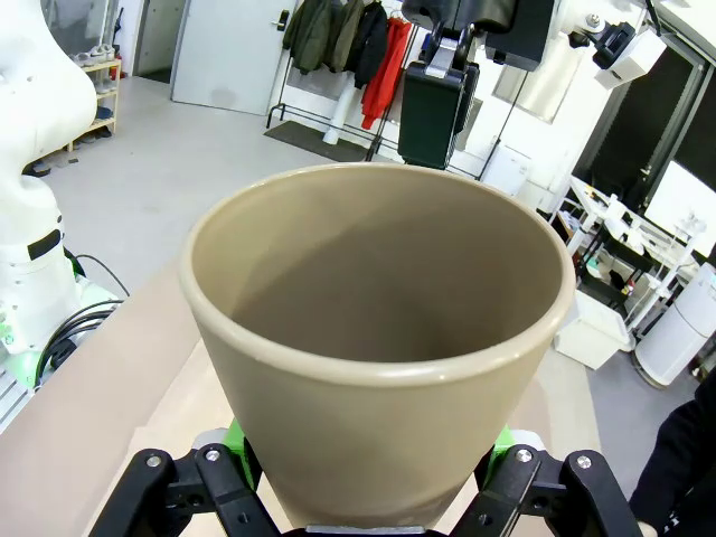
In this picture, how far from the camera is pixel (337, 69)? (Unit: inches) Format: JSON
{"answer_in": 123}
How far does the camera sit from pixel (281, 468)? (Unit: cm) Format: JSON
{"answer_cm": 9}
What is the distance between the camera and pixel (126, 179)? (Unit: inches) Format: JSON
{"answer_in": 87}
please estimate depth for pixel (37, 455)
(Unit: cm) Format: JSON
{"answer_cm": 27}
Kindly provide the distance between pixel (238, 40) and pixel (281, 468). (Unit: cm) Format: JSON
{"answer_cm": 406}
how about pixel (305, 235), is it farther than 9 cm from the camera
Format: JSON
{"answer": true}
